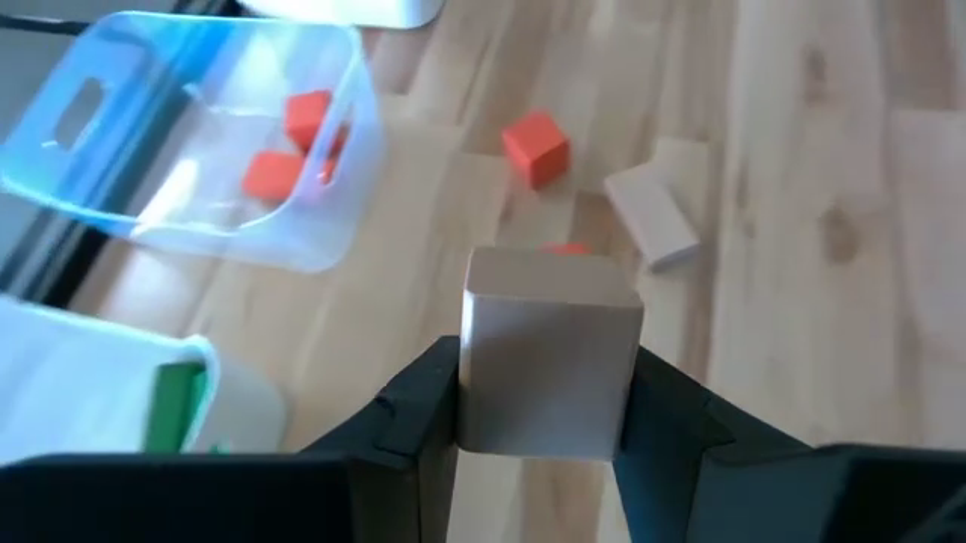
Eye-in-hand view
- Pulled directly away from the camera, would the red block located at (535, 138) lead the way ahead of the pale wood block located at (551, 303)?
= yes
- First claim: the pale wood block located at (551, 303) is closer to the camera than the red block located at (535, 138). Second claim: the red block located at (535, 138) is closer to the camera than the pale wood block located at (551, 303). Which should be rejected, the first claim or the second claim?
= the second claim
